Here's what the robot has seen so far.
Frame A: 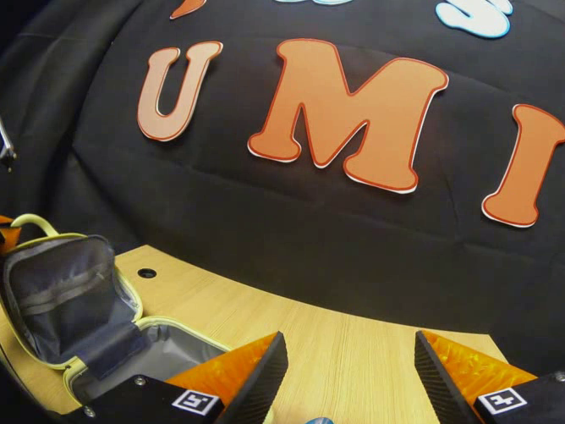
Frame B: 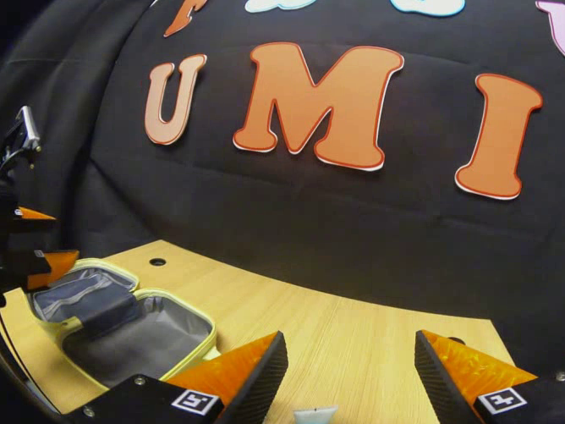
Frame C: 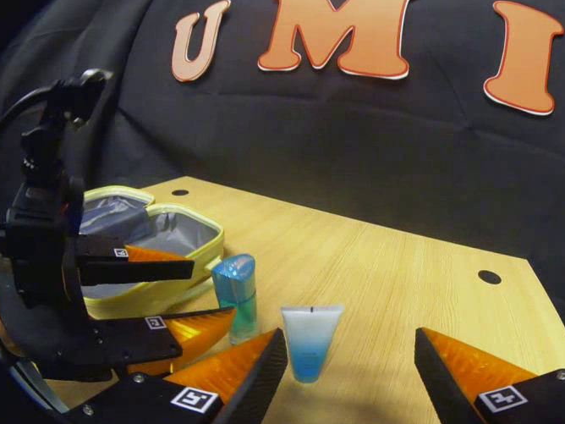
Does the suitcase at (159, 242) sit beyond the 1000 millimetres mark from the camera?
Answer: No.
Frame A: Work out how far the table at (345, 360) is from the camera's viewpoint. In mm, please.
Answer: About 469 millimetres from the camera.
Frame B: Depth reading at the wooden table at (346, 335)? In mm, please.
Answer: About 520 millimetres from the camera.
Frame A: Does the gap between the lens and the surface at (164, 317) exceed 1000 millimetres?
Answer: No.
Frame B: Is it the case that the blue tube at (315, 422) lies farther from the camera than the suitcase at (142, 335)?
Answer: No.
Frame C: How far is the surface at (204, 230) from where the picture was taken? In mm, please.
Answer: 474 millimetres, roughly.
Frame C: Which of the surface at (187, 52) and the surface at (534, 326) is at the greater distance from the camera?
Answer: Looks like the surface at (187, 52).
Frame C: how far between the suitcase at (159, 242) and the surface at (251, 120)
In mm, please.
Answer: Just about 406 millimetres.
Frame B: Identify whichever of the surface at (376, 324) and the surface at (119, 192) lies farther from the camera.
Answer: My answer is the surface at (119, 192).
